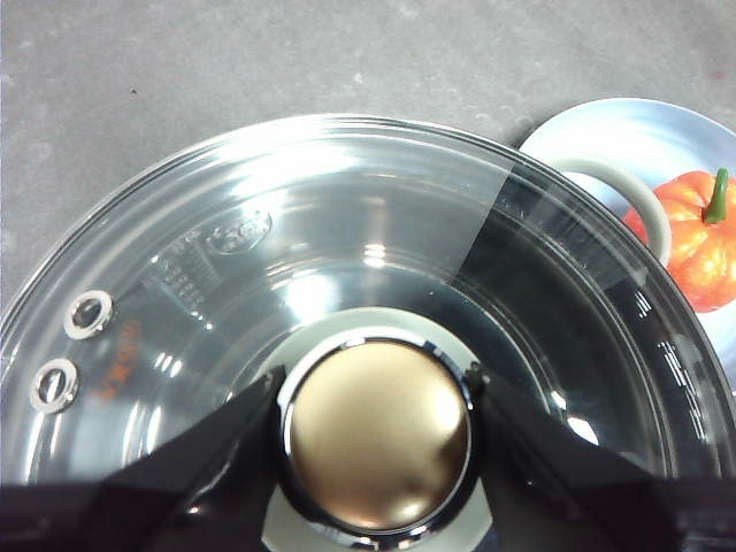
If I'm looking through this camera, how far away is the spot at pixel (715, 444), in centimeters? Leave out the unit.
16
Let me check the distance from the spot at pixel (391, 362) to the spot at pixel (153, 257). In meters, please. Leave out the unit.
0.12
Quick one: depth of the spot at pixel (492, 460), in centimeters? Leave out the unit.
10
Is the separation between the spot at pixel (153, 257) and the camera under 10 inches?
yes
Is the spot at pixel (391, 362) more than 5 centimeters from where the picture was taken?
yes
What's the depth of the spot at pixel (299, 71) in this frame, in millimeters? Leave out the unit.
381
